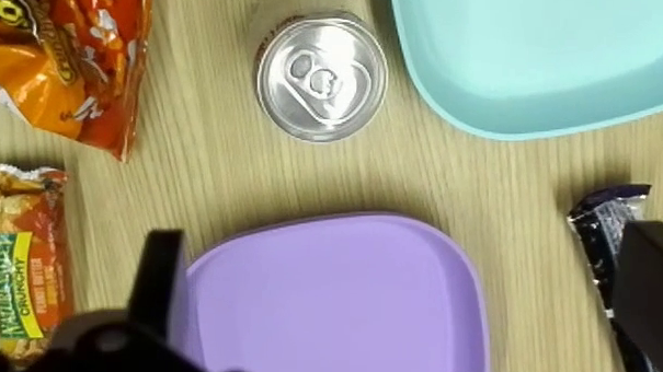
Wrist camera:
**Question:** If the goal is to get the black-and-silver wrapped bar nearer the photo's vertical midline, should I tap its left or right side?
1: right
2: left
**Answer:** 1

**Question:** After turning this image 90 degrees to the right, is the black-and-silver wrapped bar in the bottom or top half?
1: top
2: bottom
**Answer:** 2

